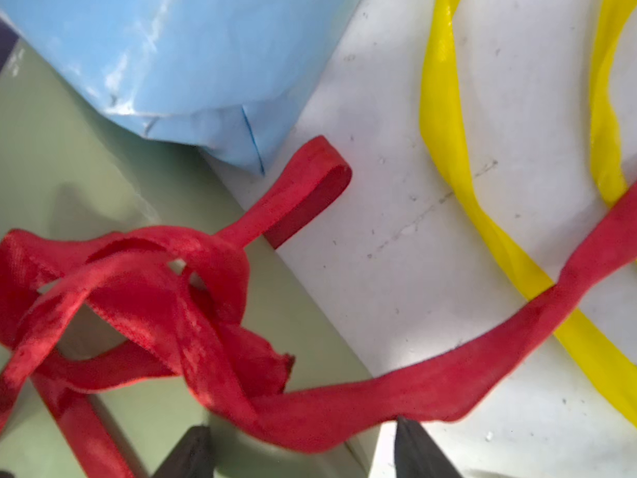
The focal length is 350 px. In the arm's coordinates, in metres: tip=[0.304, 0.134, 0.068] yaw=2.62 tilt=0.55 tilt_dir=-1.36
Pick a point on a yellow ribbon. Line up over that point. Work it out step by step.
Yellow ribbon: pixel (613, 374)
Going straight down, the gripper lands at: (302, 442)
Offset right in the image: about 0.084 m
Offset up in the image: about 0.012 m
Image right, in the arm's axes = (cos(yaw), sin(yaw)) = (cos(2.62), sin(2.62)) = (-0.867, 0.498)
Image up, in the arm's axes = (-sin(yaw), cos(yaw)) = (-0.498, -0.867)
Move = offset right * image right + offset up * image up = 0.084 * (-0.867, 0.498) + 0.012 * (-0.498, -0.867) = (-0.079, 0.031) m
Target = tip + move = (0.304, 0.134) + (-0.079, 0.031) = (0.225, 0.165) m
Distance to move = sqrt((-0.079)^2 + 0.031^2) = 0.085 m
Lined up to begin with (within 0.02 m)? 0.085 >= 0.02, so no
